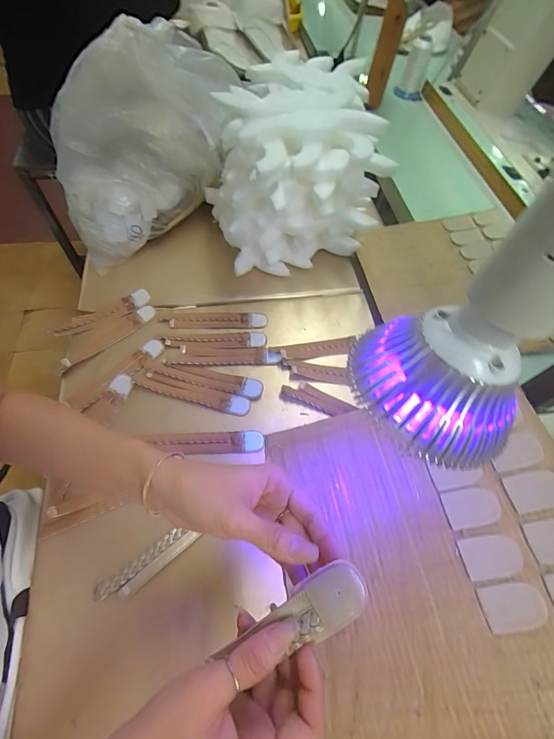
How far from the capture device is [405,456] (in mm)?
357

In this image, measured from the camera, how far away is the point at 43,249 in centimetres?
132.2

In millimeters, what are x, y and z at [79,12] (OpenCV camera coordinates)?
(-420, -760, 713)

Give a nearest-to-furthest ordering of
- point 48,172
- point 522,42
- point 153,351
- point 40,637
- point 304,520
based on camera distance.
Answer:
1. point 304,520
2. point 40,637
3. point 153,351
4. point 522,42
5. point 48,172

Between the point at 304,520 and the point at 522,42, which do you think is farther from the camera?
the point at 522,42

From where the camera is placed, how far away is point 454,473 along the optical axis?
334 millimetres

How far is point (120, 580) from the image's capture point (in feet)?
1.074

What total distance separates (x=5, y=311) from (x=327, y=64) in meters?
1.345

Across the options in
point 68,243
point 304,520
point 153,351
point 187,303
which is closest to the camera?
point 304,520

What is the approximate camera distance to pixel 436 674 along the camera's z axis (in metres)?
0.279

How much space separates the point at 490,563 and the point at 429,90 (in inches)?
37.71

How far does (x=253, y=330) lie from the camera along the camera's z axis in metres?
0.489

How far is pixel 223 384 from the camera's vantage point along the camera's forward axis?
438 millimetres

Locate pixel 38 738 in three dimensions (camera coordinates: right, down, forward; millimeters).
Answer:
(-194, 301, 274)

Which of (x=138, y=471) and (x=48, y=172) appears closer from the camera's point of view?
(x=138, y=471)

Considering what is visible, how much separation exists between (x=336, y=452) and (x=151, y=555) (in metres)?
0.220

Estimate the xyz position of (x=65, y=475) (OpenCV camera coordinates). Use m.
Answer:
(-0.193, 0.097, 0.306)

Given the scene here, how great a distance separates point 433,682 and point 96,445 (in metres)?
0.341

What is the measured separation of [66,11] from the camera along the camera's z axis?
0.718 meters

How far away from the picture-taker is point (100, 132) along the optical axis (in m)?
0.452

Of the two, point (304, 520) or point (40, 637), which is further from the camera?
point (40, 637)

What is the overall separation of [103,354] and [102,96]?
0.336 meters

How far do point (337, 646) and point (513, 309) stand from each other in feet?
1.086
